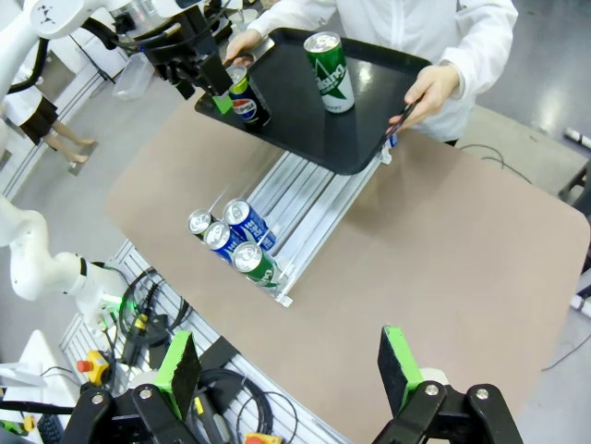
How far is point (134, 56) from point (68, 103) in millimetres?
1115

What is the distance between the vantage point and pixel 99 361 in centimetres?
81.2

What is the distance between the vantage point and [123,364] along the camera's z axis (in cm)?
83.0

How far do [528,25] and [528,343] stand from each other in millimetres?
2810

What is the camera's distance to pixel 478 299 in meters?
0.52

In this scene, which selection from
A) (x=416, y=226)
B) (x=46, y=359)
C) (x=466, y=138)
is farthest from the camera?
(x=466, y=138)

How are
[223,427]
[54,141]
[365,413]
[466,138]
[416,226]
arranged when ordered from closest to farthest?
[365,413], [416,226], [223,427], [466,138], [54,141]

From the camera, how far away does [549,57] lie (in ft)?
5.63

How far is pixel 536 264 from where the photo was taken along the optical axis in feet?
1.67

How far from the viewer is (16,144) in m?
2.98

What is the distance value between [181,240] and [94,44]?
12.500ft

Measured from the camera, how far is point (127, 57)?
3426 millimetres

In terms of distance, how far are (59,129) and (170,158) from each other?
8.028ft

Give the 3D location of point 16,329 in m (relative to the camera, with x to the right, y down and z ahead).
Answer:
(-2.524, 0.886, 2.178)

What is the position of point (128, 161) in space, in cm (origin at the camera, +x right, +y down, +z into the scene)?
(-137.2, -57.3, 249.2)

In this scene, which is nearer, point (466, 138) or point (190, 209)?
point (190, 209)

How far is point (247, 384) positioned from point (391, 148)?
625mm

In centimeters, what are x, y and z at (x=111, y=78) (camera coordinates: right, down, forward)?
(-228.0, -188.7, 341.9)

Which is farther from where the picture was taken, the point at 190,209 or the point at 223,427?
the point at 190,209

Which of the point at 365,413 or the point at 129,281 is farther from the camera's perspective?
the point at 129,281

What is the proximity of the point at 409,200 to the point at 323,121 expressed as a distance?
0.781ft

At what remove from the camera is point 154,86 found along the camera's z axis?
9.564 ft

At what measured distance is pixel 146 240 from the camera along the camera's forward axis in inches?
32.06
